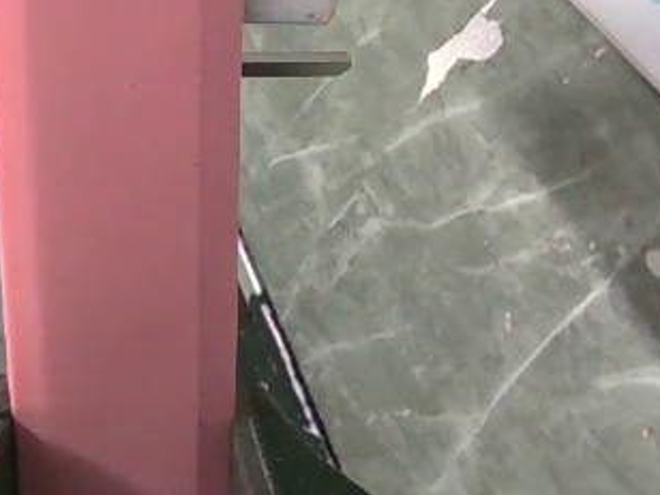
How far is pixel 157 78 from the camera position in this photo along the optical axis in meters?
0.107

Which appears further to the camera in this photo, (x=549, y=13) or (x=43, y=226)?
(x=549, y=13)

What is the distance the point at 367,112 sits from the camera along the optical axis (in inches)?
11.79

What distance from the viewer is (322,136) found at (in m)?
0.318

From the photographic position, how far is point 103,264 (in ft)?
0.367

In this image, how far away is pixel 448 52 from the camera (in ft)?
0.886

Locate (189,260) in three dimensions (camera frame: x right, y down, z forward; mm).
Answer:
(-18, 2, 114)

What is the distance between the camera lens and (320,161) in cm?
31.9

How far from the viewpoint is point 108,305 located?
114mm

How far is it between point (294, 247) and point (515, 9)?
11.8cm

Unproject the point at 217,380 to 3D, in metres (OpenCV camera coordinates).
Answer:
(-0.015, 0.017, 0.119)

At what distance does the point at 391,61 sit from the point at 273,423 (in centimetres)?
19.0

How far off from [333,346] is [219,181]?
0.679ft

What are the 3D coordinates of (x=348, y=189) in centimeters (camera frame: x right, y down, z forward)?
(0.4, -1.9, 30.8)

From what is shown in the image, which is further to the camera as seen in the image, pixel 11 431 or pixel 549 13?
pixel 549 13

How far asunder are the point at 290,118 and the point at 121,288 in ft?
0.742

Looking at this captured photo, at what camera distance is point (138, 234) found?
0.111 meters

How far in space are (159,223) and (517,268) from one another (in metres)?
0.156

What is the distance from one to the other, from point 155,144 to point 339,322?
0.207 m

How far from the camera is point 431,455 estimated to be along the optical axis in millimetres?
278

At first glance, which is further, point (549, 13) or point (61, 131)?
point (549, 13)
